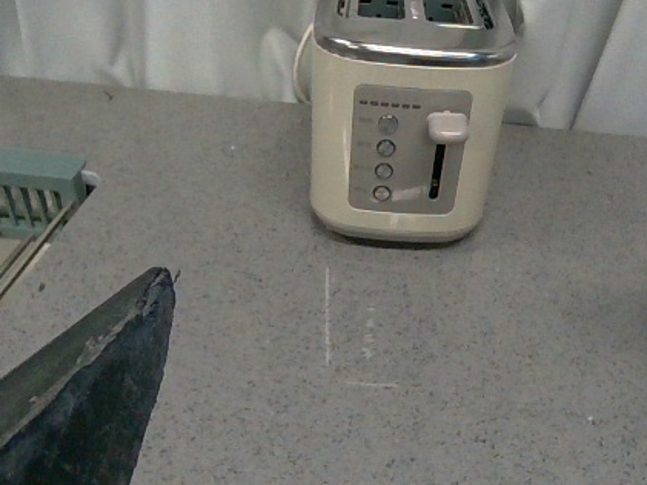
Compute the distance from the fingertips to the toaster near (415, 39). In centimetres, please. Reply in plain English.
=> 34.5 cm, roughly.
